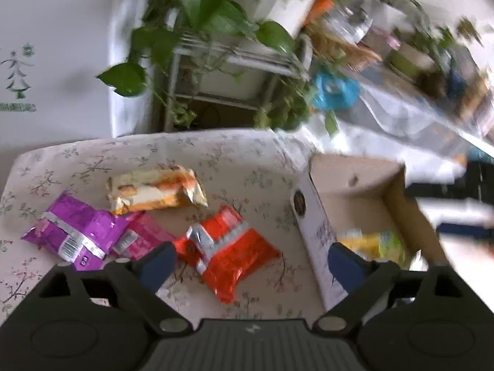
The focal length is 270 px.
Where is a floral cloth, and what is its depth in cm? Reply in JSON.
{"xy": [247, 169], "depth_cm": 42.5}
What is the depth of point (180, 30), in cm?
36.5
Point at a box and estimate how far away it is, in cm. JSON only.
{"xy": [341, 194], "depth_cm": 40.3}
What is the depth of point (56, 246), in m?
0.215
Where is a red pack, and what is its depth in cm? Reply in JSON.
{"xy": [224, 249], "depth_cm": 27.2}
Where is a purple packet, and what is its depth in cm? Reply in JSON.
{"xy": [80, 233], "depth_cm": 23.6}
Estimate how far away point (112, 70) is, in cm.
27.9
